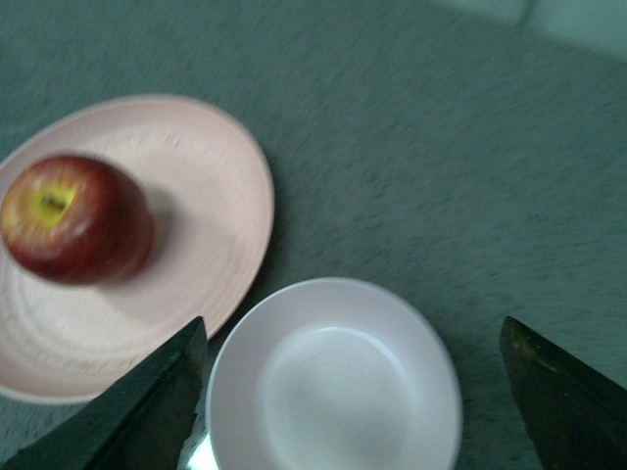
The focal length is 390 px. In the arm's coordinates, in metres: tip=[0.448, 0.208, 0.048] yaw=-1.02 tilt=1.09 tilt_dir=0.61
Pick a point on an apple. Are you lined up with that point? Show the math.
Apple: pixel (76, 225)
Going straight down, the gripper lands at: (354, 411)
Offset right in the picture ~ -0.143 m
Offset up in the picture ~ 0.080 m
Picture right, in the arm's axes = (cos(yaw), sin(yaw)) = (cos(-1.02), sin(-1.02)) = (0.523, -0.852)
Picture up, in the arm's axes = (-sin(yaw), cos(yaw)) = (0.852, 0.523)
Move = offset right * picture right + offset up * picture up = -0.143 * (0.523, -0.852) + 0.080 * (0.852, 0.523) = (-0.007, 0.164) m
Goal = tip + move = (0.448, 0.208) + (-0.007, 0.164) = (0.441, 0.372) m
Length of the move = sqrt((-0.007)**2 + 0.164**2) = 0.164 m
Lined up (within 0.02 m)? 0.164 >= 0.02, so no
